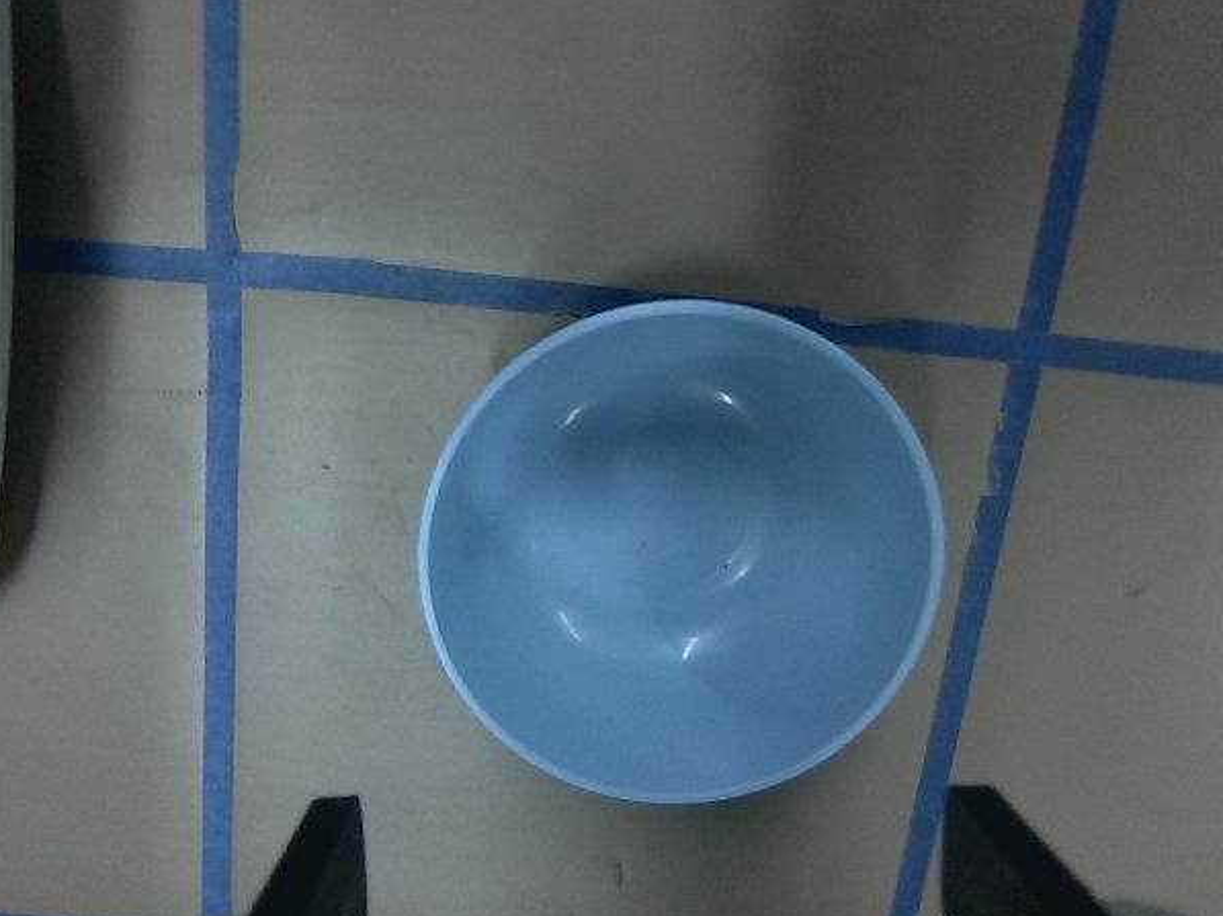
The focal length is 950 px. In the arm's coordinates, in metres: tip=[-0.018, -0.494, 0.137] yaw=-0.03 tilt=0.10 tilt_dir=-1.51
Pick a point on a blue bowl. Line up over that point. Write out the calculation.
Blue bowl: pixel (683, 548)
Where the gripper would land: (610, 558)
Error right in the image ≈ 0.023 m
Error up in the image ≈ 0.003 m
Image right, in the arm's axes = (cos(yaw), sin(yaw)) = (cos(-0.03), sin(-0.03)) = (1.000, -0.030)
Image up, in the arm's axes = (-sin(yaw), cos(yaw)) = (0.030, 1.000)
Move = error right · image right + error up · image up = 0.023 · (1.000, -0.030) + 0.003 · (0.030, 1.000) = (0.023, 0.002) m
Goal = tip + move = (-0.018, -0.494) + (0.023, 0.002) = (0.005, -0.492) m
Distance to move = √(0.023² + 0.002²) = 0.023 m
Lined up before the move (within 0.02 m)? 0.023 ≥ 0.02, so no
